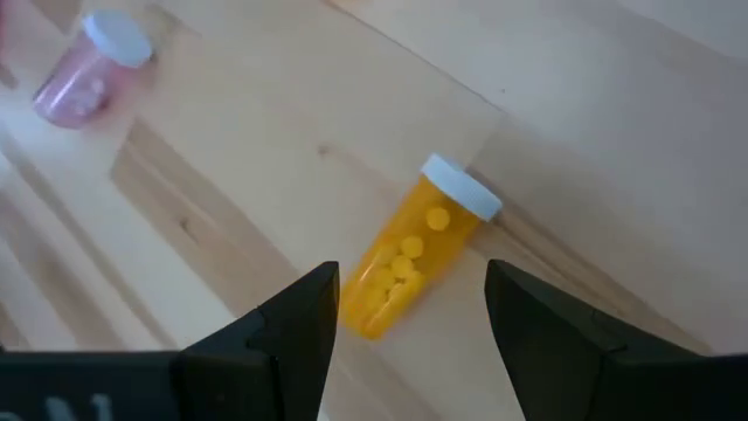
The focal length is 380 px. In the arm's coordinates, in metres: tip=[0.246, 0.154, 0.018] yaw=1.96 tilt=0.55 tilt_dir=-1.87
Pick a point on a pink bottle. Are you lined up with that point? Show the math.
Pink bottle: at (92, 68)
Where the gripper would land: (431, 269)
Error right in the image ~ -0.173 m
Error up in the image ~ 0.089 m
Image right, in the arm's axes = (cos(yaw), sin(yaw)) = (cos(1.96), sin(1.96)) = (-0.379, 0.925)
Image up, in the arm's axes = (-sin(yaw), cos(yaw)) = (-0.925, -0.379)
Move = error right * image right + error up * image up = -0.173 * (-0.379, 0.925) + 0.089 * (-0.925, -0.379) = (-0.017, -0.194) m
New position = tip + move = (0.246, 0.154) + (-0.017, -0.194) = (0.229, -0.040) m
Length of the move = sqrt((-0.017)**2 + (-0.194)**2) = 0.195 m
Lined up (within 0.02 m)? 0.195 >= 0.02, so no
